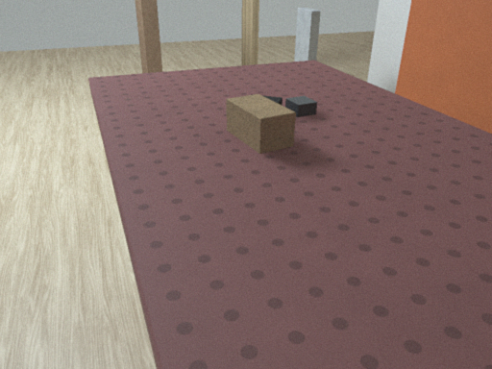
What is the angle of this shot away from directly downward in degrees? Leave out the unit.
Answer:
62
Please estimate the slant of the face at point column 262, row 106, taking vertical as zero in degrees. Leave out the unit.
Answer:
90
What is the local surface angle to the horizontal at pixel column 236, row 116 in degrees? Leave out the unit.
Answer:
90
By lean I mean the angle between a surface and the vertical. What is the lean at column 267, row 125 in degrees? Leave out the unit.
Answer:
0
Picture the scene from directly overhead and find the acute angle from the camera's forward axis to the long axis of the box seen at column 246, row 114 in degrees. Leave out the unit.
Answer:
29
